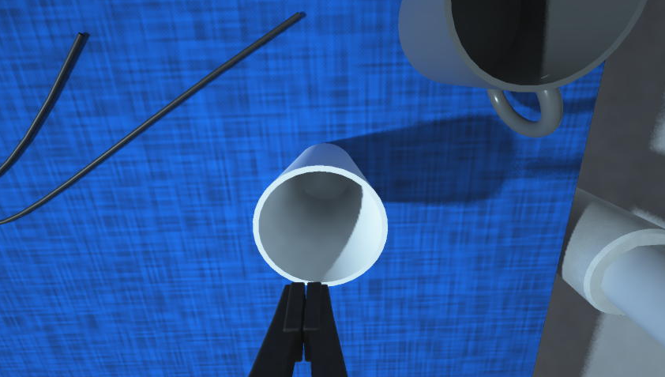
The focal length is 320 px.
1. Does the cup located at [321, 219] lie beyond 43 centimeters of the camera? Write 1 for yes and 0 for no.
0
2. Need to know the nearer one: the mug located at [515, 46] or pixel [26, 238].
The mug located at [515, 46].
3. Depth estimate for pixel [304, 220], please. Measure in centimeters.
Approx. 23.6 centimeters.
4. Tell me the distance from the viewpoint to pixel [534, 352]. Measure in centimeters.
Approx. 33.8 centimeters.
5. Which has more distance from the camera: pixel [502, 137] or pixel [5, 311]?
Pixel [5, 311].
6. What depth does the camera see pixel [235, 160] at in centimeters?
Approx. 26.7 centimeters.
